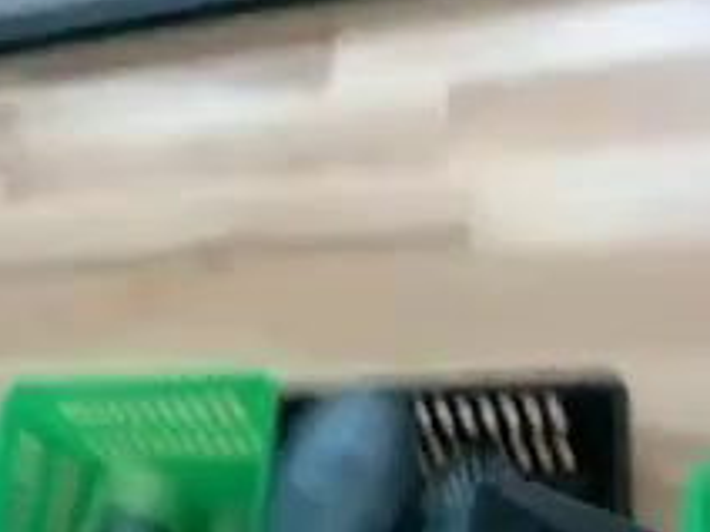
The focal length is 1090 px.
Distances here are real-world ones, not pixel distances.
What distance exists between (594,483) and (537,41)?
0.21 m

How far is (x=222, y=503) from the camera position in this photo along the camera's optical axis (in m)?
0.41

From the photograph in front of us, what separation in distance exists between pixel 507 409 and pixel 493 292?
3.23 inches

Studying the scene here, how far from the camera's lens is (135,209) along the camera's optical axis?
51.5 cm

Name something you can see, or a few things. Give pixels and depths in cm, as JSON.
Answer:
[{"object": "black bin", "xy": [577, 413], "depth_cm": 36.5}]

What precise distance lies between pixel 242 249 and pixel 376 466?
16.9 centimetres

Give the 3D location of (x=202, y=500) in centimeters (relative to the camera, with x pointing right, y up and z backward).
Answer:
(-5.7, -8.8, -40.9)

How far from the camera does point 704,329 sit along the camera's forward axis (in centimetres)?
41.8

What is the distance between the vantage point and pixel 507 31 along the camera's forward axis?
0.51m

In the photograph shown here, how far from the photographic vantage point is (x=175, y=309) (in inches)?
18.92

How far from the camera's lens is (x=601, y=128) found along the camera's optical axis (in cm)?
46.9

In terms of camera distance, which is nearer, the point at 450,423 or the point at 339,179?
the point at 450,423

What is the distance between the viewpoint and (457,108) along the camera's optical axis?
1.619 ft

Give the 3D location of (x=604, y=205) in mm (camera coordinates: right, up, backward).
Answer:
(89, 22, -452)

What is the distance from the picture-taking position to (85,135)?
1.797 feet

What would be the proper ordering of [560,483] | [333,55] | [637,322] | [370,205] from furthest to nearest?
[333,55]
[370,205]
[637,322]
[560,483]

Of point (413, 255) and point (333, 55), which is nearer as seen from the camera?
point (413, 255)

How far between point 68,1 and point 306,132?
17.7 cm
